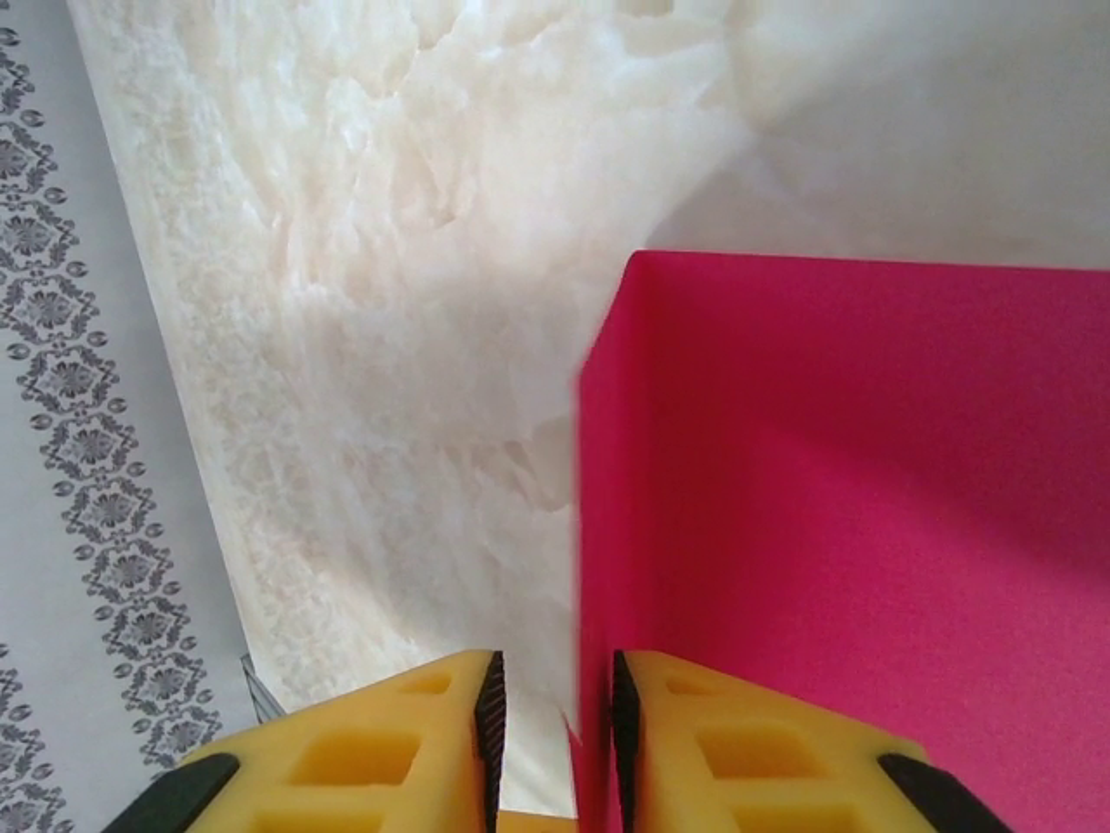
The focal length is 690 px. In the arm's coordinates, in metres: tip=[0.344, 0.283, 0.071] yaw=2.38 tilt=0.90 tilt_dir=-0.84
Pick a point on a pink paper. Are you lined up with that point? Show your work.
Pink paper: pixel (845, 460)
Where the gripper would land if lowered vertically: (786, 547)
Gap right in the picture ≈ 0.008 m
Gap up in the picture ≈ 0.020 m
Picture right, in the arm's axes = (cos(yaw), sin(yaw)) = (cos(2.38), sin(2.38)) = (-0.724, 0.690)
Picture up, in the arm's axes = (-sin(yaw), cos(yaw)) = (-0.690, -0.724)
Move = gap right * picture right + gap up * picture up = 0.008 * (-0.724, 0.690) + 0.020 * (-0.690, -0.724) = (-0.020, -0.009) m
Goal = tip + move = (0.344, 0.283) + (-0.020, -0.009) = (0.324, 0.274) m
Length of the move = sqrt((-0.020)^2 + (-0.009)^2) = 0.022 m
Lined up (within 0.02 m)? 0.022 >= 0.02, so no
